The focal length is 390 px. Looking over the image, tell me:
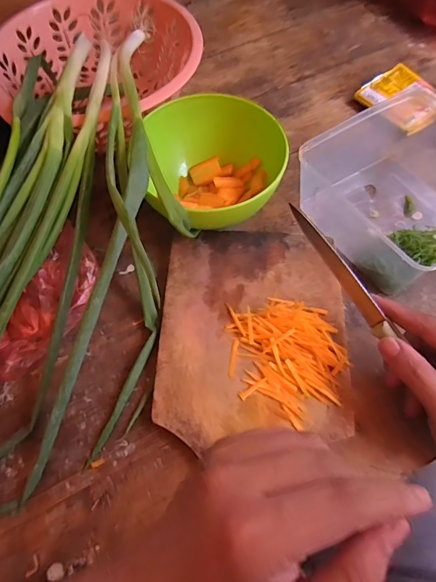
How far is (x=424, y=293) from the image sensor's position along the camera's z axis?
38.9 centimetres

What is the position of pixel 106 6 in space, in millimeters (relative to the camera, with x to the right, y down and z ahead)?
(-144, -364, 486)

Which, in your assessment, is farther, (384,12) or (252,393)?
(384,12)

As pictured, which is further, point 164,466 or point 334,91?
point 334,91

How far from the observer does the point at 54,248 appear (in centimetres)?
34.4

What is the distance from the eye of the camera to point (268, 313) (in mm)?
350

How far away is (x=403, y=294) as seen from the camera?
0.391 m

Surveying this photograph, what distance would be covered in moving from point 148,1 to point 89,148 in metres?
0.256

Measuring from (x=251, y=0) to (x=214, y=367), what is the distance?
608 mm

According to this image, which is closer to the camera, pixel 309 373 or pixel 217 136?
pixel 309 373

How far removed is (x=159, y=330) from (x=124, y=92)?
238mm

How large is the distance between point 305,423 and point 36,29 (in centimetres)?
54.2

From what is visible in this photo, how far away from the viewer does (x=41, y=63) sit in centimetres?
41.0

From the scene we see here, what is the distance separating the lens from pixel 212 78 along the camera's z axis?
0.540 metres

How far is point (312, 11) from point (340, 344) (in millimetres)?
539

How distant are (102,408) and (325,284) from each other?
9.04 inches

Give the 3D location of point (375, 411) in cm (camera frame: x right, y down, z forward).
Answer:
(13.1, 10.0, 34.1)

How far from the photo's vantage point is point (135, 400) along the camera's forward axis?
0.338m

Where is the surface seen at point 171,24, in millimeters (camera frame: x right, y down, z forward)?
(-57, -327, 472)

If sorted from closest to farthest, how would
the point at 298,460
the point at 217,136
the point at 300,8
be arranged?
1. the point at 298,460
2. the point at 217,136
3. the point at 300,8

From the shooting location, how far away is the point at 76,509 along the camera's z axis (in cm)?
30.2

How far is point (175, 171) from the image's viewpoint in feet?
1.441

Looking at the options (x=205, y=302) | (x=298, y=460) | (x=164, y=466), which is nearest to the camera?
(x=298, y=460)
